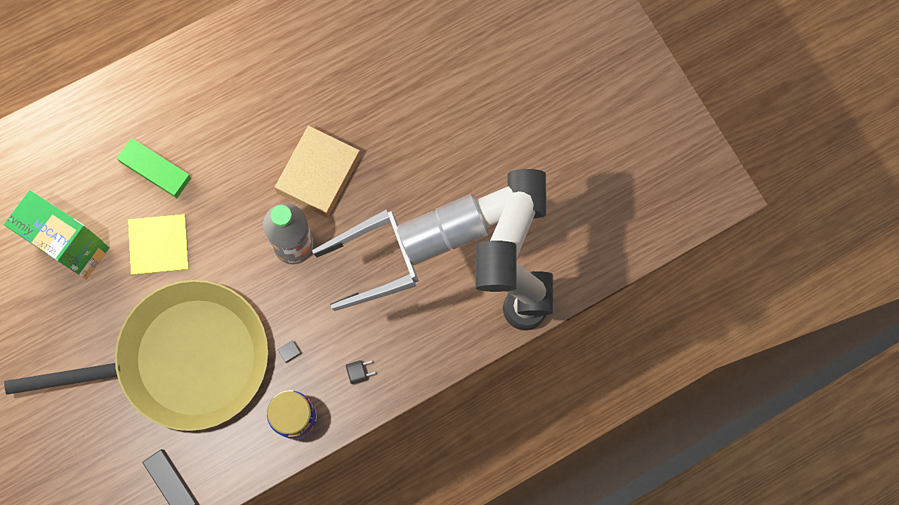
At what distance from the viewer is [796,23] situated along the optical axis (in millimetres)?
2915

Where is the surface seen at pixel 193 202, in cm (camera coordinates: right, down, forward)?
(-42.7, -8.4, 191.9)

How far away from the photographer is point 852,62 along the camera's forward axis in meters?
2.900

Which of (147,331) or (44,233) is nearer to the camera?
(44,233)

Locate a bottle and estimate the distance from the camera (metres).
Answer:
(289,233), 1.741 metres

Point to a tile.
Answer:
(158, 244)

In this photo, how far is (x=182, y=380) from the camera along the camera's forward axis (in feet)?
6.084

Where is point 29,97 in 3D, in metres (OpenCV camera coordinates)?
(-1.018, -0.377, 2.787)

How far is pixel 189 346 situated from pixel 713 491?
136.8 centimetres

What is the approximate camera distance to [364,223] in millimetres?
1667

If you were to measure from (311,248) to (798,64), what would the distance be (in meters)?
1.563

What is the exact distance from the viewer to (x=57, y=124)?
6.350ft

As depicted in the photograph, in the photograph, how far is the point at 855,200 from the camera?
282.7 cm

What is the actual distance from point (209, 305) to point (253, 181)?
0.726ft

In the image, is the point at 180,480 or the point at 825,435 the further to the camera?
the point at 825,435

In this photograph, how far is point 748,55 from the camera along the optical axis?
113.86 inches

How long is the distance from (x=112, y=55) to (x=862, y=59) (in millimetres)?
1867

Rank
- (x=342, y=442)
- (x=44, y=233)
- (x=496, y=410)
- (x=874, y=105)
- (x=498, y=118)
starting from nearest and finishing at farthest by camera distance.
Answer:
(x=44, y=233) → (x=342, y=442) → (x=498, y=118) → (x=496, y=410) → (x=874, y=105)

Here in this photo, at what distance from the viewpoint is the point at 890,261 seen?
279.9cm
